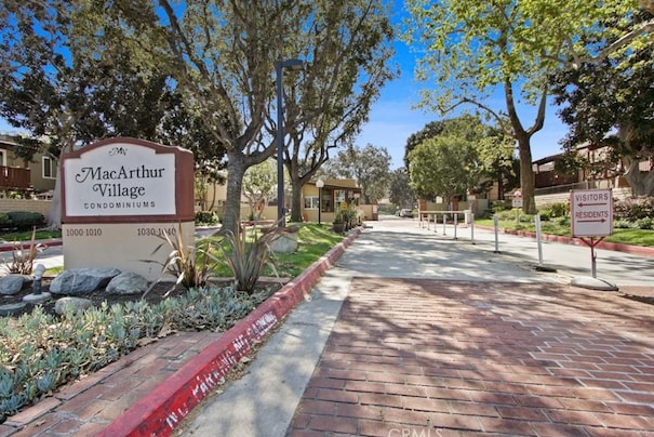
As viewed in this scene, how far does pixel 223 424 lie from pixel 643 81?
73.0ft

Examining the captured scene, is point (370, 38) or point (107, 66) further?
point (107, 66)

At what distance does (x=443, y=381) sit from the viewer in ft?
9.76

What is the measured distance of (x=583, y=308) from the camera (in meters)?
5.06

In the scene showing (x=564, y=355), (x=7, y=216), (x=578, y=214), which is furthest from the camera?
(x=7, y=216)

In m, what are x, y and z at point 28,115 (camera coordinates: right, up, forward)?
(-14.01, 4.85, 16.87)

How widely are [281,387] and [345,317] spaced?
6.22 feet

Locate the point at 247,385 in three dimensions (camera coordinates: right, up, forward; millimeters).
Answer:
(-633, -1318, 2897)

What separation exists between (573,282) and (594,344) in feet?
10.3

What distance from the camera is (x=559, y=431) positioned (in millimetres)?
2320

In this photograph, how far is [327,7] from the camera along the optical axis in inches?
482

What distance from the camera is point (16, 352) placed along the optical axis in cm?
295

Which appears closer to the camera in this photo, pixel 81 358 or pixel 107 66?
pixel 81 358

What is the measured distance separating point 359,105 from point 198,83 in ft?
25.2

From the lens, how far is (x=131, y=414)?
2.15 metres

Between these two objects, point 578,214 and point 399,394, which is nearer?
point 399,394

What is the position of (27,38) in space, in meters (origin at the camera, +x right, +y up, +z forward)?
(-13.15, 7.90, 15.74)

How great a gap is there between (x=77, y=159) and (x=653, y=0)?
9618 millimetres

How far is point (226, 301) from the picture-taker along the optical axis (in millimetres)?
4435

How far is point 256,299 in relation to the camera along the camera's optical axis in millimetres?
4746

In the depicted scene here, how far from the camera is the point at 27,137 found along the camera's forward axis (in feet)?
60.8

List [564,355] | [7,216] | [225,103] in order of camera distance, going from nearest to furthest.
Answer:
[564,355], [225,103], [7,216]

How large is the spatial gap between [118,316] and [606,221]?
7.49 metres
